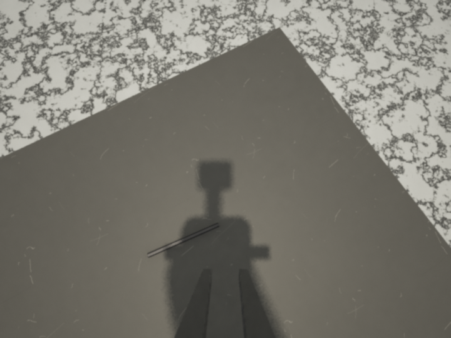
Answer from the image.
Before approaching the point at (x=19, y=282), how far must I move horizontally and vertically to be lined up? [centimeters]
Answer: left 17.3 cm and down 4.5 cm
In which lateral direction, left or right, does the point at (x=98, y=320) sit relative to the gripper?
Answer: left
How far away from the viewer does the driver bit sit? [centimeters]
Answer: roughly 21.3 cm
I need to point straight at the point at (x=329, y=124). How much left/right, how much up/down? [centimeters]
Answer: right 10.6 cm and up 9.2 cm
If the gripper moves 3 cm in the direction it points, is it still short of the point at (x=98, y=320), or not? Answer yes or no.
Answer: yes
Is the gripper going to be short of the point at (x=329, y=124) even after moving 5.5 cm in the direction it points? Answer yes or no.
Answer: yes
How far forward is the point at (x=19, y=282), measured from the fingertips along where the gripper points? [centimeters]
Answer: roughly 6.8 cm
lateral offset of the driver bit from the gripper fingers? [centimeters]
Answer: left 3.8 cm
